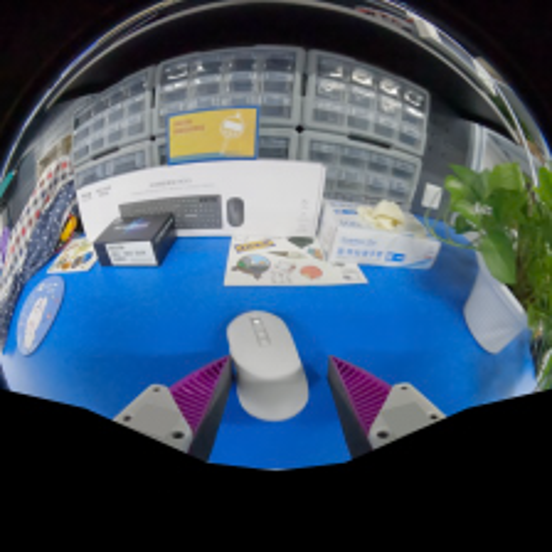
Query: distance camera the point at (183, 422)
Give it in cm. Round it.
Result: About 7 centimeters from the camera.
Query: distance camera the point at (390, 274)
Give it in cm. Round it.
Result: About 33 centimeters from the camera.
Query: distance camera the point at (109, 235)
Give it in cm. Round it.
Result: About 29 centimeters from the camera.
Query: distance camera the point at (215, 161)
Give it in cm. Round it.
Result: About 30 centimeters from the camera.
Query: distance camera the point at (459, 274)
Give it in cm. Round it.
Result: About 35 centimeters from the camera.
